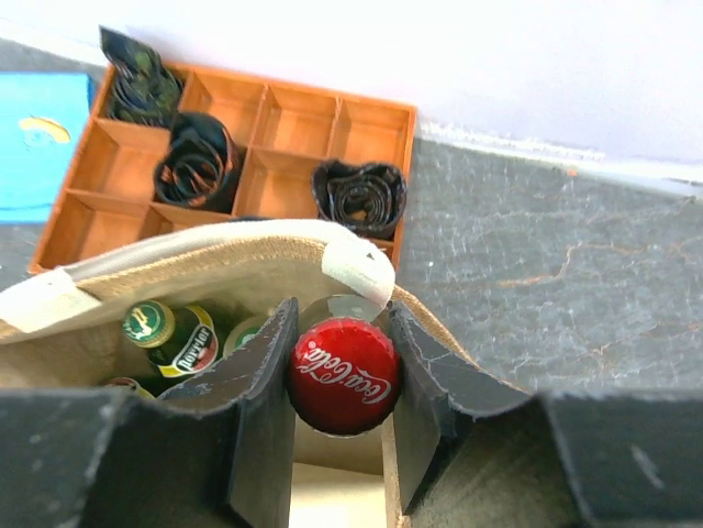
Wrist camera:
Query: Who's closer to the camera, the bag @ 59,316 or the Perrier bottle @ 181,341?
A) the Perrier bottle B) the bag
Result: B
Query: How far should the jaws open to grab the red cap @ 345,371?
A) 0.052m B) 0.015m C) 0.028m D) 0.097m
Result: C
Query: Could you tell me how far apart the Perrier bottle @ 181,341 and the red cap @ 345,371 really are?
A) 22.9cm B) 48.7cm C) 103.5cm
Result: A
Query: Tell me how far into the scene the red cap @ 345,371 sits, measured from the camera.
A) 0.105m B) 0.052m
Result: A
